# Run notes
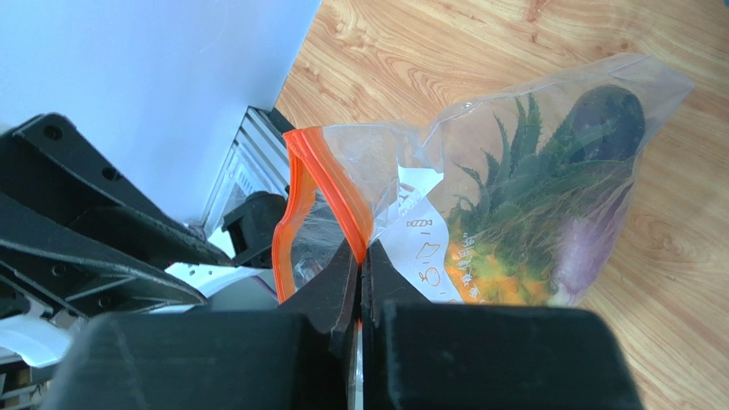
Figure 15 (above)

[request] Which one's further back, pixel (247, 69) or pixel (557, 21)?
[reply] Pixel (247, 69).
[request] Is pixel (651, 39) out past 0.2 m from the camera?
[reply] Yes.
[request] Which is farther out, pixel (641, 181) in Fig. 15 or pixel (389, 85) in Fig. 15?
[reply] Pixel (389, 85) in Fig. 15.
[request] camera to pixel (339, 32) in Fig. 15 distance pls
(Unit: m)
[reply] 0.54 m.
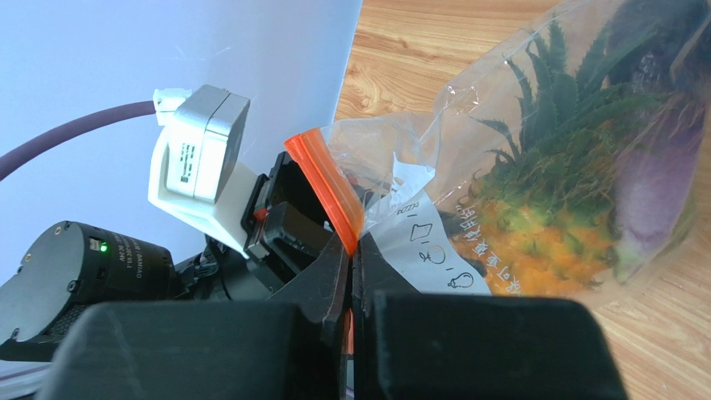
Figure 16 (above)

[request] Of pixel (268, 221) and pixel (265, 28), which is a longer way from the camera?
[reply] Pixel (265, 28).
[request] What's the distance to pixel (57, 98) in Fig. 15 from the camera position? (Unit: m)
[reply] 0.50 m.
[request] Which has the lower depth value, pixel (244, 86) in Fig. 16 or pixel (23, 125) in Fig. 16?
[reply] Pixel (23, 125) in Fig. 16.
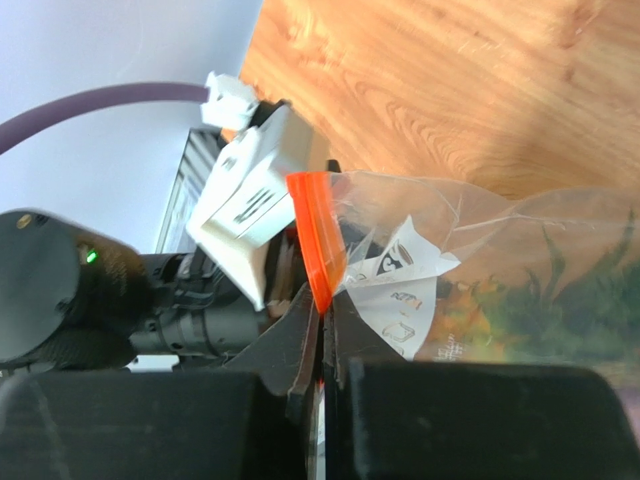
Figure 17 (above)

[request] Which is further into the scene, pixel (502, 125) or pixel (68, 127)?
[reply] Pixel (68, 127).
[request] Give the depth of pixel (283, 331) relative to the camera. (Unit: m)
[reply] 0.10 m.
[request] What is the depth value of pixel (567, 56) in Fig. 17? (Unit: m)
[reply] 0.28 m.
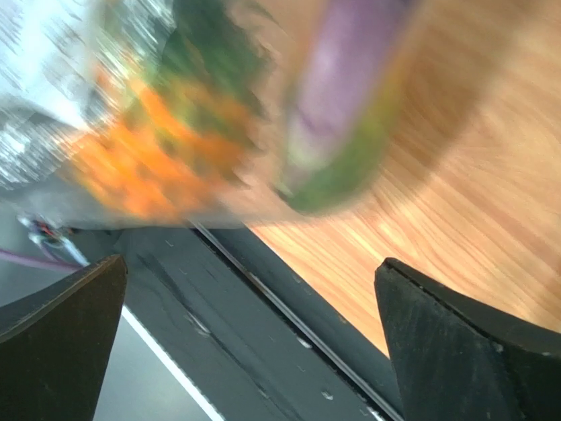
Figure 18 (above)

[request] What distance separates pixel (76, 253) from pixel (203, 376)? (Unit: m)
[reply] 0.19 m.
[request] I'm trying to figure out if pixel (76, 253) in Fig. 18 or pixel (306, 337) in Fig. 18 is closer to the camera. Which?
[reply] Pixel (306, 337) in Fig. 18.
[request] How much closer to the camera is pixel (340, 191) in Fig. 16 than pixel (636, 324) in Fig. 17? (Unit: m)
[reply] 0.14 m.
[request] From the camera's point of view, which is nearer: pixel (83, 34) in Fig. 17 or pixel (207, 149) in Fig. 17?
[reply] Pixel (83, 34) in Fig. 17.
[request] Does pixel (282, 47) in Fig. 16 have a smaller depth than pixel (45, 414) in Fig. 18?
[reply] No.
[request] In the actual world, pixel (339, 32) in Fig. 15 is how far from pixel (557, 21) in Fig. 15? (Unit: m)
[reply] 0.30 m.
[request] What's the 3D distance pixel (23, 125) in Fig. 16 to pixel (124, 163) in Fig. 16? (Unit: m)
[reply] 0.11 m.
